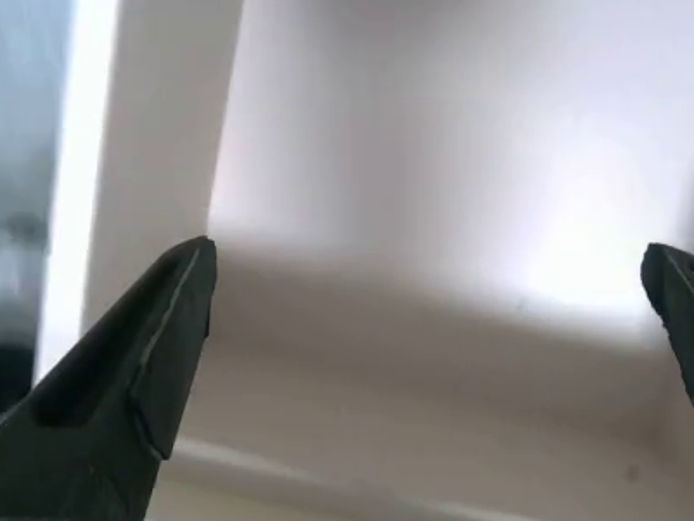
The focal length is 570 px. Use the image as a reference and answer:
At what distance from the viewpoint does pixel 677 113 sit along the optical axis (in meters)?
0.358

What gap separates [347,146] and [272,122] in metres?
0.051

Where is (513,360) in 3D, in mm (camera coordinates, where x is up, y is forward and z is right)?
(-72, 397, 120)

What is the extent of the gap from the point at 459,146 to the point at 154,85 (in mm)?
195

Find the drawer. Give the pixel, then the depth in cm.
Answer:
(414, 118), 38.0 cm

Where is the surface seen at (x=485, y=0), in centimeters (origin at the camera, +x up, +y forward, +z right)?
(16.8, 36.1, 9.0)

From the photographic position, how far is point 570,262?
0.384 metres

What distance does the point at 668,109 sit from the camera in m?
0.359

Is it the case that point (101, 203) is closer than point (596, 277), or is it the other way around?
point (101, 203)

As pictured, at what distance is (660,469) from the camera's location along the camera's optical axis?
0.328 meters

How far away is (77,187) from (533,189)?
0.902ft

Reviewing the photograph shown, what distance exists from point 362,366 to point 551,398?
0.139m

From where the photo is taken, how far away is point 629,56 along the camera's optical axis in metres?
0.357

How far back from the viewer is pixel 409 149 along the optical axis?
1.258 feet

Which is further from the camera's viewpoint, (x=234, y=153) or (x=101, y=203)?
(x=234, y=153)

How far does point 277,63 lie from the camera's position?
374 mm

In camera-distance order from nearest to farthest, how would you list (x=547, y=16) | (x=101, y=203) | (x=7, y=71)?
(x=101, y=203) → (x=547, y=16) → (x=7, y=71)

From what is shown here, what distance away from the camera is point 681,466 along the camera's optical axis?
32.4cm
